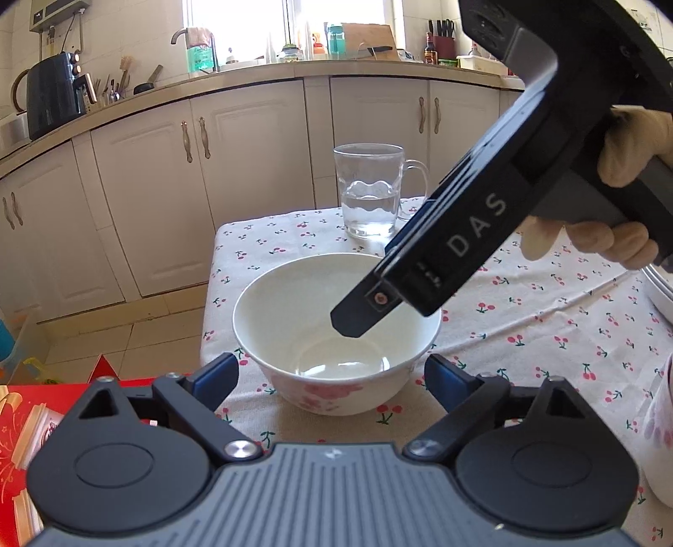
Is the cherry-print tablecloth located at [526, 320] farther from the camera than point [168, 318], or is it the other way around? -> Point [168, 318] is more distant.
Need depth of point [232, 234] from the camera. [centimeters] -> 38.6 cm from the camera.
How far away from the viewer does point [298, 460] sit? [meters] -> Point [298, 460] sits about 0.054 m away.
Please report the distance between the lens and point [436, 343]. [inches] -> Depth: 8.3 in.
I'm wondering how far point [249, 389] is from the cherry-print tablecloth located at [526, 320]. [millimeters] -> 216 mm
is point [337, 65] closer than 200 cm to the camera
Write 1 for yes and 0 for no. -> 1
